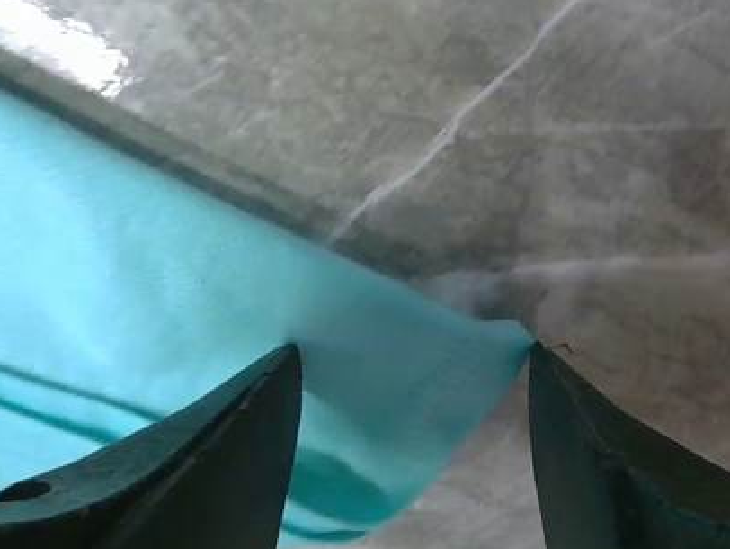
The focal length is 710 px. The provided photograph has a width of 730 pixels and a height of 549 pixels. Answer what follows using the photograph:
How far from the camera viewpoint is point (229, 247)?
5.60 inches

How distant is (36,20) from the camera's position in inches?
4.91

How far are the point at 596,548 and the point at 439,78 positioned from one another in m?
0.08

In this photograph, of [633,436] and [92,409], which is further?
[92,409]

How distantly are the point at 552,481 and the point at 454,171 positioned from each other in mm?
59

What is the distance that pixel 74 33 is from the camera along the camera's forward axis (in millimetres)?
125

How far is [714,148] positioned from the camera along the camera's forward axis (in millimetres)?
130

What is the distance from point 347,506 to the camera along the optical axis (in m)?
0.17

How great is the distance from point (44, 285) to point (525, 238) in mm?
98

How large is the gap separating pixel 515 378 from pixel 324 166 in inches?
2.51

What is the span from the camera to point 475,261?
144 mm

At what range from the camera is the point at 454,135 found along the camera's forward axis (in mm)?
131

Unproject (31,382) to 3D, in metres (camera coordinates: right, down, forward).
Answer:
(-0.072, 0.024, 0.161)

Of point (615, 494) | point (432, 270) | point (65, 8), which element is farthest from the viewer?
point (432, 270)

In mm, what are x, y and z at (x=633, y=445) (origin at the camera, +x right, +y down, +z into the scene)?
(35, 22, 88)

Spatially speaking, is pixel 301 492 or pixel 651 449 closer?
pixel 651 449

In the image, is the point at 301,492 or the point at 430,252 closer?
the point at 430,252

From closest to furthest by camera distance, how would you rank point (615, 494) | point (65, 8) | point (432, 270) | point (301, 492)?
point (615, 494)
point (65, 8)
point (432, 270)
point (301, 492)

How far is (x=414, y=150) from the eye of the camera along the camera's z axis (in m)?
0.13

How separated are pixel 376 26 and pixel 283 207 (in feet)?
0.13

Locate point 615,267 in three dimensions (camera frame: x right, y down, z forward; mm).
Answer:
(52, -1, 143)

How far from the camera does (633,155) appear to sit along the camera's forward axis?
131 mm
